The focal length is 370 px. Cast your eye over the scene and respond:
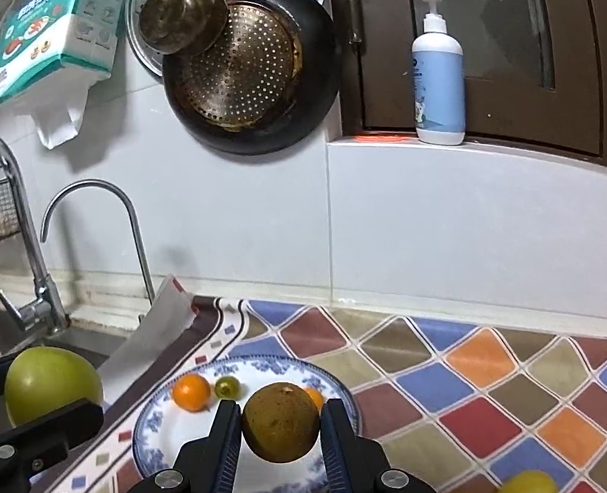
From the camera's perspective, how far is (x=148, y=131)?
0.48m

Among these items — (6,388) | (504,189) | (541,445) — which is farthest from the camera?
(504,189)

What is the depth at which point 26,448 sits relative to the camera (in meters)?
0.09

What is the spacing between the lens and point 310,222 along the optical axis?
0.46 m

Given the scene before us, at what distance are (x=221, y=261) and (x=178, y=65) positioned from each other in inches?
10.97

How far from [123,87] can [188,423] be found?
1.557ft

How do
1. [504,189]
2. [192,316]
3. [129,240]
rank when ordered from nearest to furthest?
[504,189] → [192,316] → [129,240]

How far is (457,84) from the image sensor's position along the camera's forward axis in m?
0.36

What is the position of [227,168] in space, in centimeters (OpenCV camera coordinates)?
(-9.8, -10.5, 46.9)

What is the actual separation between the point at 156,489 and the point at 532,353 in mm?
448

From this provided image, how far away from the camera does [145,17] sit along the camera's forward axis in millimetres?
325

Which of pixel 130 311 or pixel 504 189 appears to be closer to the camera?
pixel 504 189

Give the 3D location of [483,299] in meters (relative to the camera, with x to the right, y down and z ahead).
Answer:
(0.228, 0.058, 0.421)

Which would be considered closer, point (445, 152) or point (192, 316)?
point (445, 152)

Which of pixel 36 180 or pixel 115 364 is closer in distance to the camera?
pixel 115 364

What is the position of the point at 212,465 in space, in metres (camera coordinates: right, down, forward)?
(-0.022, 0.052, 0.074)

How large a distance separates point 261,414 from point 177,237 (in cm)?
46.4

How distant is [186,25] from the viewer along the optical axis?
32.5 centimetres

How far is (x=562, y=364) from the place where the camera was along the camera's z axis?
1.164ft

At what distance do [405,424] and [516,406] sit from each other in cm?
13.3

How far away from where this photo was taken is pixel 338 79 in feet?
1.26

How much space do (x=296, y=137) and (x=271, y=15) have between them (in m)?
0.15

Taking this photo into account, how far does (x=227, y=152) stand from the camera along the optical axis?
45.1cm
